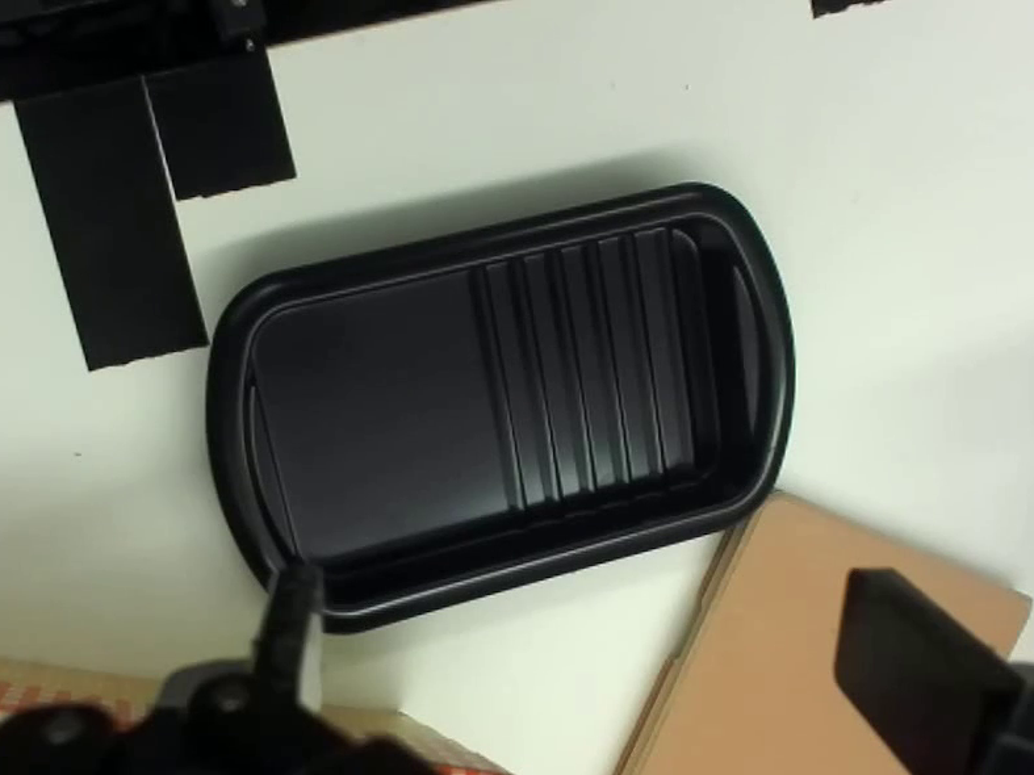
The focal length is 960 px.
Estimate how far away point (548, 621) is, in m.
0.458
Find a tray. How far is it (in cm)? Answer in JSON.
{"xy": [499, 392], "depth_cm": 42.7}
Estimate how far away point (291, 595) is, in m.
0.142
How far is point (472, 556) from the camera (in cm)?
42.7
